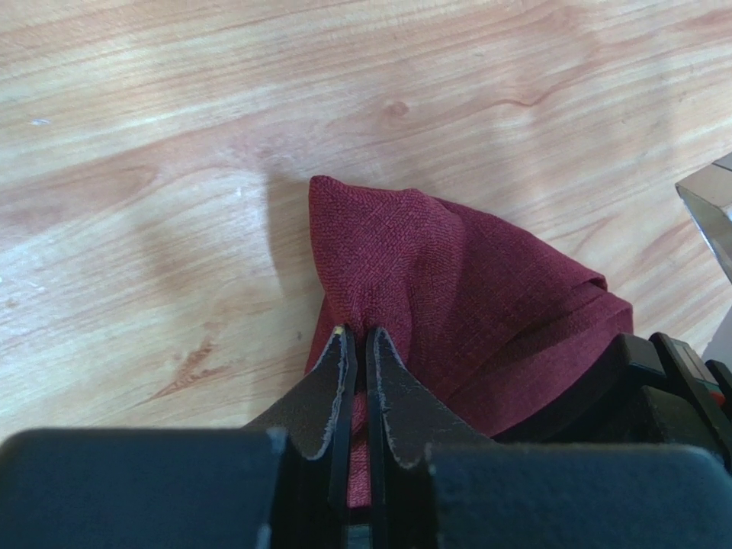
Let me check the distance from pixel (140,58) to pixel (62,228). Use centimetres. Best guess: 5 cm.
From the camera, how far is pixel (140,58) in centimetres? I'd say 14 cm.
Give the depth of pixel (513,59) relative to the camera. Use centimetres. 19 cm or so.
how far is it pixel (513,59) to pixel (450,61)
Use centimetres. Around 3 cm.
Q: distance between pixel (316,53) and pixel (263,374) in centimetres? Somewhere around 11 cm.
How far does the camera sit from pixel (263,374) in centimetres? Looks like 17 cm.
